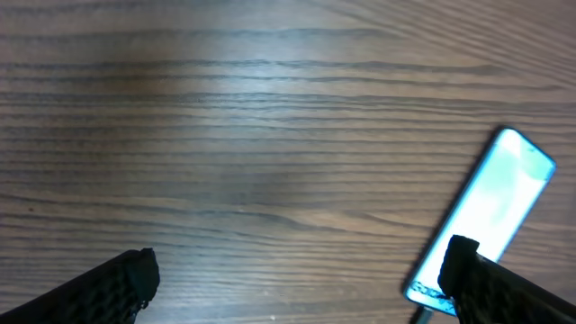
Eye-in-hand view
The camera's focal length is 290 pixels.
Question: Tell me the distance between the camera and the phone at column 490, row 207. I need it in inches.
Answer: 9.2 inches

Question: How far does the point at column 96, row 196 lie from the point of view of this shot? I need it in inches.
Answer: 6.1 inches

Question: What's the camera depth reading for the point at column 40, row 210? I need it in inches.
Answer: 5.9 inches

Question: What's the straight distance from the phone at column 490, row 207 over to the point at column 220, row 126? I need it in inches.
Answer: 8.7 inches

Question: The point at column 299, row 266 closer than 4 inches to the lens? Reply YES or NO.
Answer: NO

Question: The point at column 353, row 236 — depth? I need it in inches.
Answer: 8.3 inches

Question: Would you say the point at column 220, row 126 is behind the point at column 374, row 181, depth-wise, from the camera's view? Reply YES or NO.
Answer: NO

